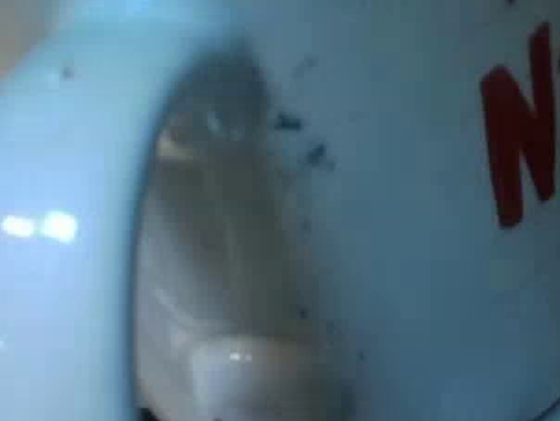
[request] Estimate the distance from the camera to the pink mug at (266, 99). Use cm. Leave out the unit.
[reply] not found
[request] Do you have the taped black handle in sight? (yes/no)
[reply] no
[request] Under 6.9 cm from the camera, the mug at (349, 12)? (yes/no)
[reply] no
